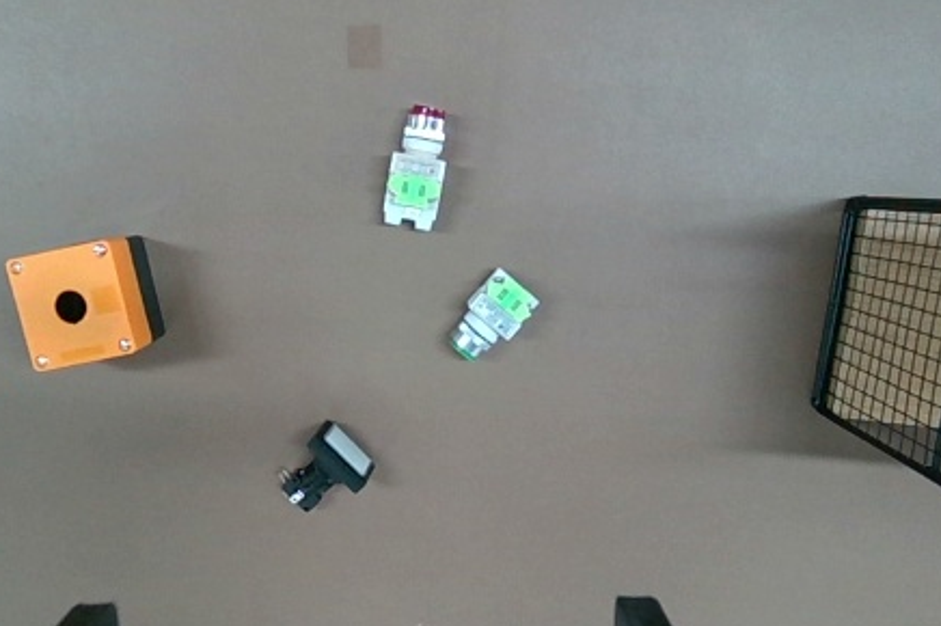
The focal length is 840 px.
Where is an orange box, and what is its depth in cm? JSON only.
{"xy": [85, 294], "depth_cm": 54.9}
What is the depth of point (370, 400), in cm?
62.2
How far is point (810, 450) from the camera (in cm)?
62.3
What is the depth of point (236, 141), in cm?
59.5
